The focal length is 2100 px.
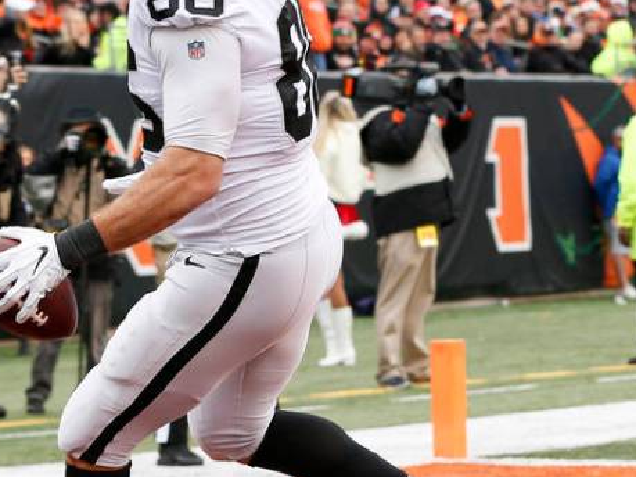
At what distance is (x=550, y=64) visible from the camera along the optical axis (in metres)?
22.8

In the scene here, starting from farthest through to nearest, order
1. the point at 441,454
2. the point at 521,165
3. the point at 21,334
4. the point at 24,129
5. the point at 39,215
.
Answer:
the point at 521,165 → the point at 24,129 → the point at 39,215 → the point at 441,454 → the point at 21,334

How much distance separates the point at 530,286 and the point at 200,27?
55.1 feet

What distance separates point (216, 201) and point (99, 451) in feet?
2.24

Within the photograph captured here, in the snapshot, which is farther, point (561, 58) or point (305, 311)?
point (561, 58)

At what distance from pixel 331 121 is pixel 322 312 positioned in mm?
1414

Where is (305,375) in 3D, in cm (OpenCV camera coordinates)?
(-9, 94, 1445)

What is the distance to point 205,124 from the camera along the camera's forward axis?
470 cm

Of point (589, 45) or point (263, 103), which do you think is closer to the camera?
point (263, 103)

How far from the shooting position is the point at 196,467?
9366 millimetres

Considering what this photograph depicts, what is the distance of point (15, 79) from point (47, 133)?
6.00 meters

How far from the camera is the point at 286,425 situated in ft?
17.6

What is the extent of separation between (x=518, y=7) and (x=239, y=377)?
67.3 ft

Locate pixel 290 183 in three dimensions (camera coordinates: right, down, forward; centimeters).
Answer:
(-7, -13, 499)

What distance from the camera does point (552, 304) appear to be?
21.1m

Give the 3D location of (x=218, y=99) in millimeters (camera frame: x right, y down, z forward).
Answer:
(-224, -313, 4712)

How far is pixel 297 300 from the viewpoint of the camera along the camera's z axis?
4.98 meters

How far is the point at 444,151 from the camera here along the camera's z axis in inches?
533

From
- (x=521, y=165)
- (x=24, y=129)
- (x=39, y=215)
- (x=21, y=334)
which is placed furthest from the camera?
(x=521, y=165)

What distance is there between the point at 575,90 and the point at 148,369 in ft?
56.3

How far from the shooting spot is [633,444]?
964 cm

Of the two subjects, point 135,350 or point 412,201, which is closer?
point 135,350

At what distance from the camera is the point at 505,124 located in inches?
822
